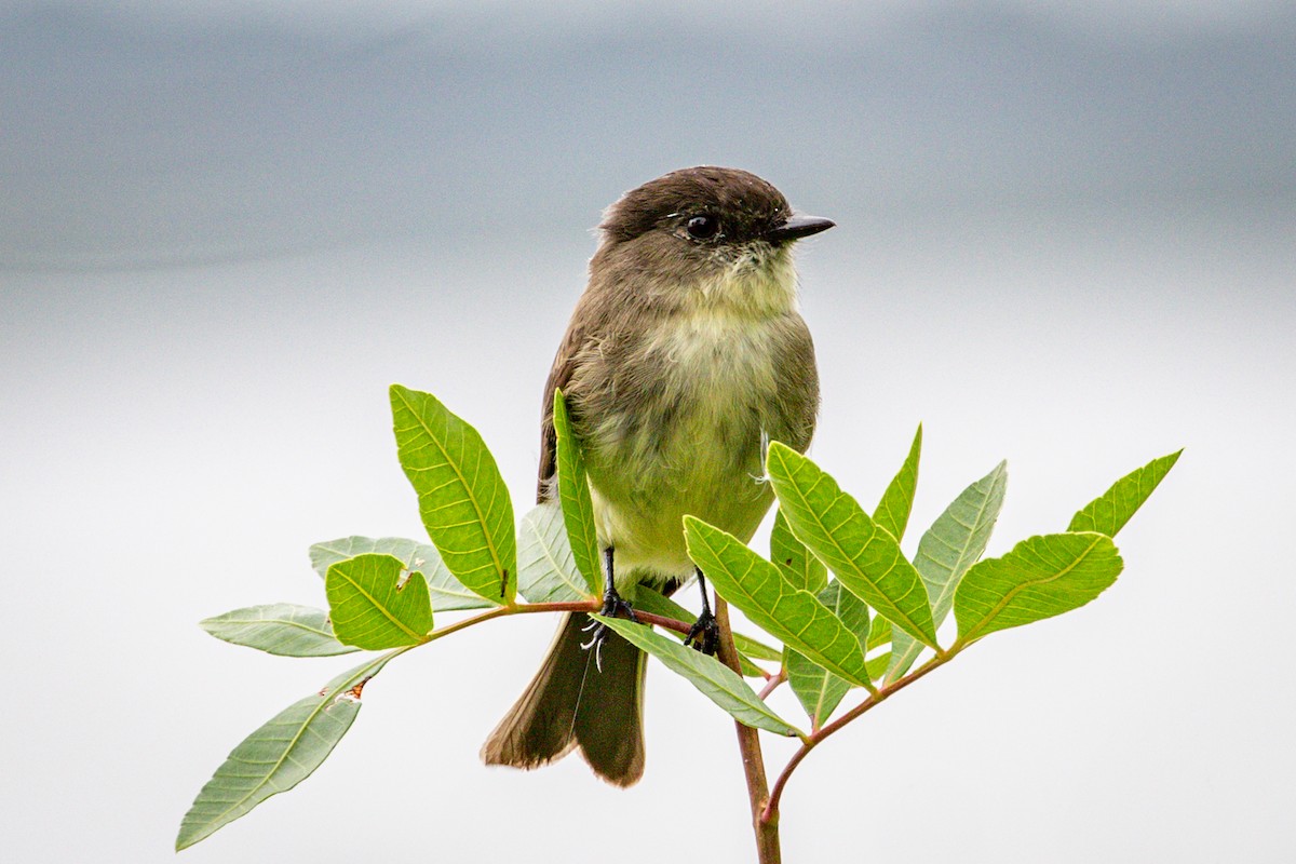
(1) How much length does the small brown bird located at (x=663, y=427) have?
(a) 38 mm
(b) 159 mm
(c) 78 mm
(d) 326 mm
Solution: b
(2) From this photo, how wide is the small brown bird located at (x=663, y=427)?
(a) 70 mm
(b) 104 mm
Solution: a
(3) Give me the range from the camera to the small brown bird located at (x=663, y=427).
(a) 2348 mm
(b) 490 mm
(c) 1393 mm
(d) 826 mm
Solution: b
